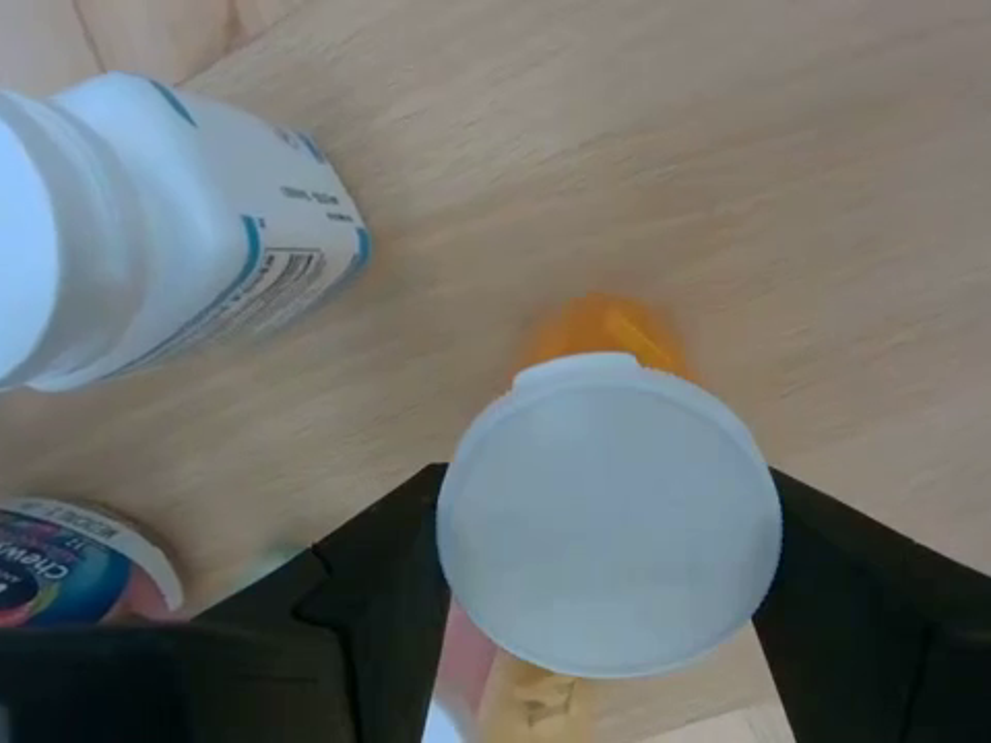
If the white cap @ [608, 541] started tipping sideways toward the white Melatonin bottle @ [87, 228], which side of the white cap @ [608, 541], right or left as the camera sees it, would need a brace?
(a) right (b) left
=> b
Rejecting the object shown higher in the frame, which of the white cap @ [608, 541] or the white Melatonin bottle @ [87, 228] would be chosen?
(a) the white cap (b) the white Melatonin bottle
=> a
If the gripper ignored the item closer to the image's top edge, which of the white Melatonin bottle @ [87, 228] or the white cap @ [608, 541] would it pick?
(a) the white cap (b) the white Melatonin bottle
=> a
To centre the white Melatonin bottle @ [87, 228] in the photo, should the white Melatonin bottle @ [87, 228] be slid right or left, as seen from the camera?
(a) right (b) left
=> a
